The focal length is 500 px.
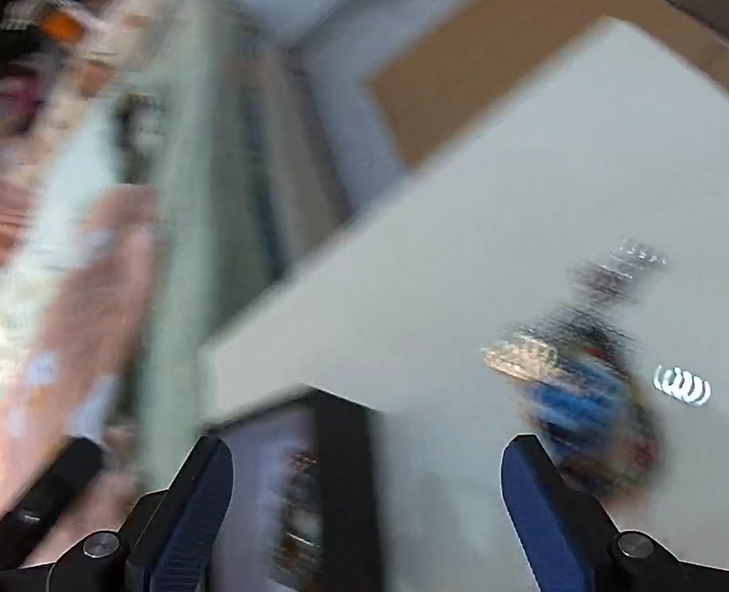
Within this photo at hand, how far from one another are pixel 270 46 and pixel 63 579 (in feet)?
5.461

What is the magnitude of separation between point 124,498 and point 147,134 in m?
0.713

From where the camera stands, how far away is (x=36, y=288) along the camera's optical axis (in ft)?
2.873

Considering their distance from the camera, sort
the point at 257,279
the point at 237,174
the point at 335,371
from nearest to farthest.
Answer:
the point at 335,371, the point at 257,279, the point at 237,174

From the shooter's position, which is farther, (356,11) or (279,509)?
(356,11)

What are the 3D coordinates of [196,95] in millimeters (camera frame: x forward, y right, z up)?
(858, -314, 378)

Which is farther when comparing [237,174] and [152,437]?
[237,174]

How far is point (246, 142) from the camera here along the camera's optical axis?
33.90 inches

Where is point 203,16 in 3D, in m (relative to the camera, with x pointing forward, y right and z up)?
(1.186, -0.440, 0.773)

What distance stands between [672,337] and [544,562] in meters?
0.151

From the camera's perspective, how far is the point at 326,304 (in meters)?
0.354

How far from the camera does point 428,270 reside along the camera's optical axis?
11.92 inches

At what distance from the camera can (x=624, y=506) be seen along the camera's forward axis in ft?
0.578

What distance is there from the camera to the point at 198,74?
3.008ft

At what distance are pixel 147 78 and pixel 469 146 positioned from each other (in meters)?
1.028

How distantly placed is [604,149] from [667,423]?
5.91 inches

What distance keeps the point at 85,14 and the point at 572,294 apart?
1.882 m

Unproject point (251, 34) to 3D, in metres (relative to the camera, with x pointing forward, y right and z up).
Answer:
(1.371, -0.342, 0.803)

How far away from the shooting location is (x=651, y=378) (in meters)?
0.191

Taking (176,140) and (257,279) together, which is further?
(176,140)

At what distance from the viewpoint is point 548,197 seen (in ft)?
0.861

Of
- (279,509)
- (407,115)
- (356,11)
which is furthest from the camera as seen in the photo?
(356,11)

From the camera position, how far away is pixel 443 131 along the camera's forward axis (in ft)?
3.391
